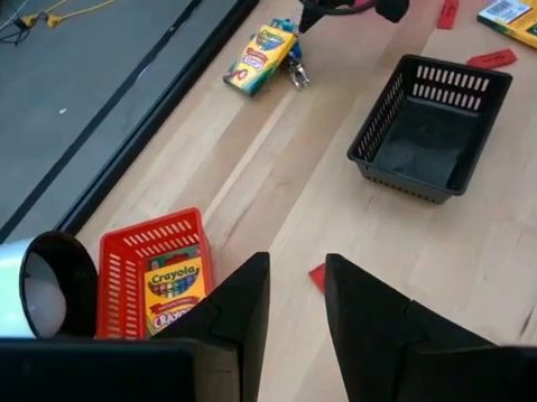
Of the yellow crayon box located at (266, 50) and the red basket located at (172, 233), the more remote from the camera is the yellow crayon box.
